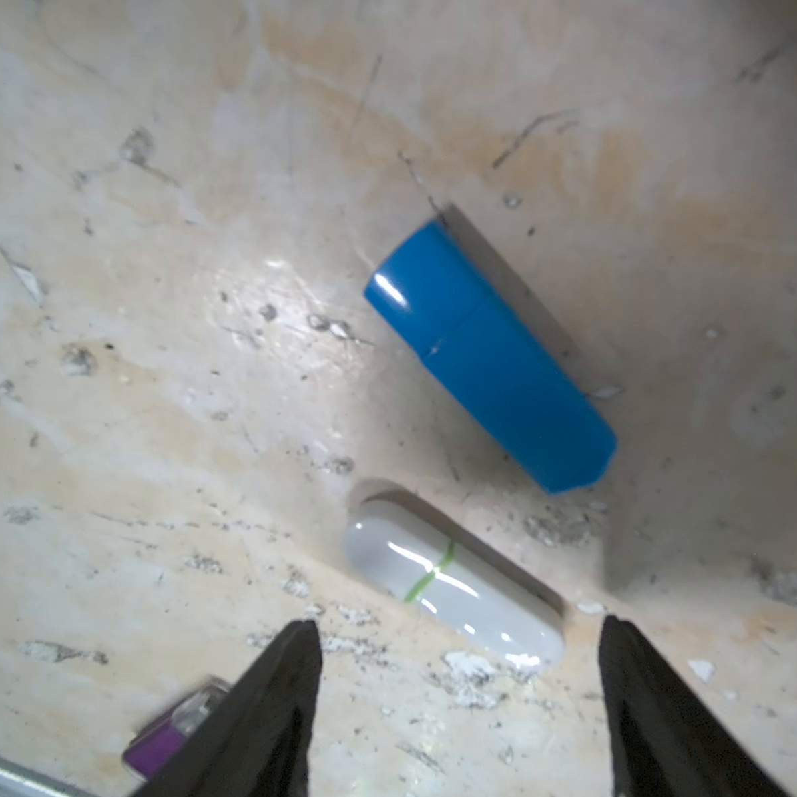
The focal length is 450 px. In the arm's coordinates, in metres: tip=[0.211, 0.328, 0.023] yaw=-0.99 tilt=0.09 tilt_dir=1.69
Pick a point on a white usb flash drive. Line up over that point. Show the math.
White usb flash drive: at (451, 578)
Spot straight below the gripper: (444, 616)
Gap right in the picture: about 0.002 m
Gap up in the picture: about 0.012 m
Picture right, in the arm's axes = (cos(yaw), sin(yaw)) = (cos(-0.99), sin(-0.99)) = (0.549, -0.836)
Picture up, in the arm's axes = (-sin(yaw), cos(yaw)) = (0.836, 0.549)
Move = gap right * picture right + gap up * picture up = 0.002 * (0.549, -0.836) + 0.012 * (0.836, 0.549) = (0.011, 0.005) m
Target = tip + move = (0.211, 0.328) + (0.011, 0.005) = (0.222, 0.333) m
Distance to move = sqrt(0.011^2 + 0.005^2) = 0.012 m
Already lined up (within 0.02 m)? 0.012 < 0.02, so yes
